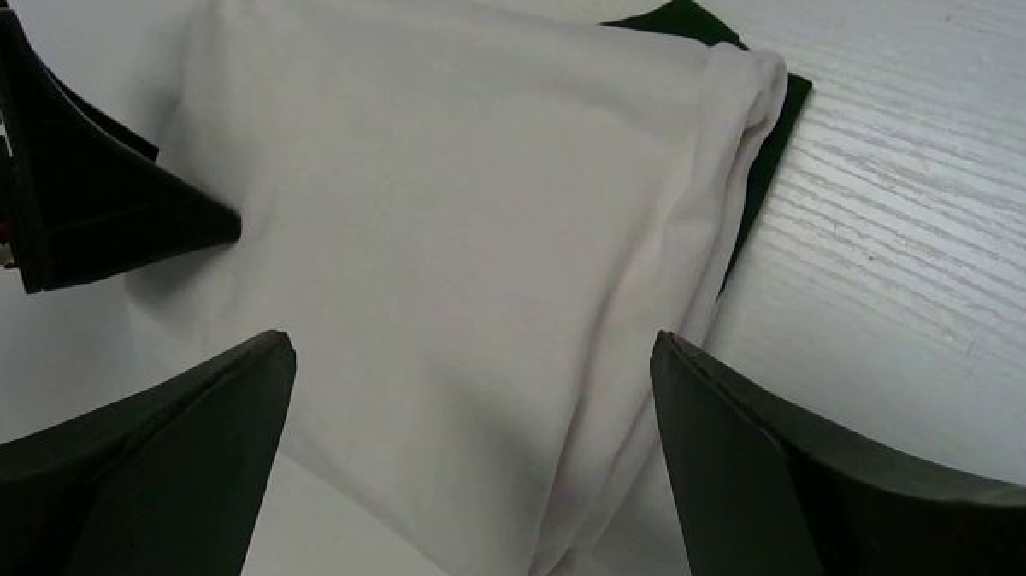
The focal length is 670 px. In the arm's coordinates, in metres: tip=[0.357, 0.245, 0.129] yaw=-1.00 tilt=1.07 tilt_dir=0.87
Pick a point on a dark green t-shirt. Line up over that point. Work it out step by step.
Dark green t-shirt: at (768, 158)
Where the gripper would land: (601, 349)
Gap right in the picture ≈ 0.052 m
Gap up in the picture ≈ 0.065 m
Picture right, in the arm's axes = (cos(yaw), sin(yaw)) = (cos(-1.00), sin(-1.00)) = (0.540, -0.841)
Picture up, in the arm's axes = (-sin(yaw), cos(yaw)) = (0.841, 0.540)
Move = gap right × picture right + gap up × picture up = 0.052 × (0.540, -0.841) + 0.065 × (0.841, 0.540) = (0.083, -0.009) m
Goal = tip + move = (0.357, 0.245) + (0.083, -0.009) = (0.440, 0.236) m
Distance to move = √(0.083² + (-0.009)²) = 0.083 m
Lined up before the move (within 0.02 m)? 0.083 ≥ 0.02, so no
